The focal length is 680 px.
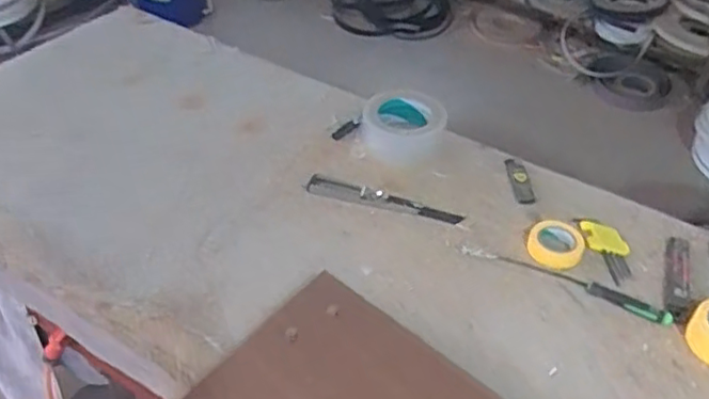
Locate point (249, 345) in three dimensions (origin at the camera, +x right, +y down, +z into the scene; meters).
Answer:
(-0.103, 0.143, 0.667)

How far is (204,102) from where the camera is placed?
3.271 feet

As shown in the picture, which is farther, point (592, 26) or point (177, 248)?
point (592, 26)

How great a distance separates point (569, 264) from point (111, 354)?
0.525 m

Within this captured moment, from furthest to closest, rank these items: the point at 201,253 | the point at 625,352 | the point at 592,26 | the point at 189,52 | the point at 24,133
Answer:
the point at 592,26, the point at 189,52, the point at 24,133, the point at 201,253, the point at 625,352

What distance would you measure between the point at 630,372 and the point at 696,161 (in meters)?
1.829

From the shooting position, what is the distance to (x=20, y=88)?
37.98 inches

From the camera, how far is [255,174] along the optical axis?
888mm

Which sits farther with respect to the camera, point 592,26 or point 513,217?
point 592,26

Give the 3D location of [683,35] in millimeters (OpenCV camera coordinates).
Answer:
(1222, -608, 2523)

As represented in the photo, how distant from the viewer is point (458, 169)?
0.904 m

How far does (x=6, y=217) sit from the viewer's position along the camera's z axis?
2.680 ft

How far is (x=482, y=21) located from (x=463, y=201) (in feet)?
6.973

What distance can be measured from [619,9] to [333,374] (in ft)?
7.929

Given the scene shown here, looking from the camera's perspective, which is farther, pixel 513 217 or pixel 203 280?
pixel 513 217

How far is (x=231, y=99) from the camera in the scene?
1001mm

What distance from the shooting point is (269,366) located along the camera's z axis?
2.081 feet

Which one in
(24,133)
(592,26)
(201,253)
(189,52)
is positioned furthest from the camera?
(592,26)

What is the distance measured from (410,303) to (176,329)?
250mm

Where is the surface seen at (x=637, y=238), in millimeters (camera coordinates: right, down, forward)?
(339, 47, 812)

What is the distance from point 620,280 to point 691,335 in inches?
3.74

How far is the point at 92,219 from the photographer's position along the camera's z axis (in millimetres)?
850

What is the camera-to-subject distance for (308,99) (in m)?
1.013
